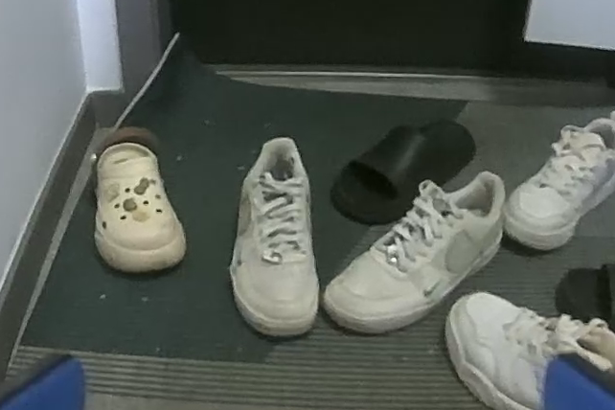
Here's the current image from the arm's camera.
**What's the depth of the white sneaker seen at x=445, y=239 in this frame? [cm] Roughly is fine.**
82 cm.

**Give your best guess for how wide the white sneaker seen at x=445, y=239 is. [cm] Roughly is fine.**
10 cm.

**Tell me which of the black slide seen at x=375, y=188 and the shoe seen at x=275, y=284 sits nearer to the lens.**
The shoe.

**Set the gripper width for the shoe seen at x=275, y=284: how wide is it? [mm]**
93 mm.

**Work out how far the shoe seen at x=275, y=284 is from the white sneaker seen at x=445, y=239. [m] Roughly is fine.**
0.20 m.

